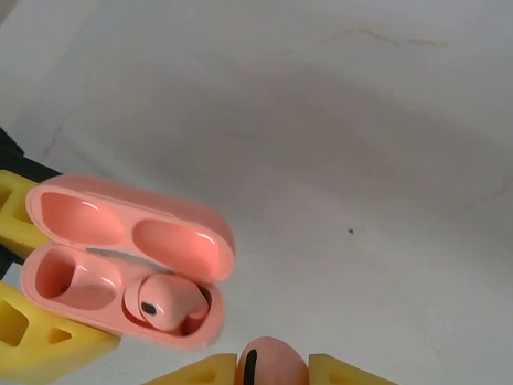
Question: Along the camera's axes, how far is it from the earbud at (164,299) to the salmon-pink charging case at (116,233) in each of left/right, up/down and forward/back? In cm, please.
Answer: 1.6 to the left / 1.7 up / 0.9 forward

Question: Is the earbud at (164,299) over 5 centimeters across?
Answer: No

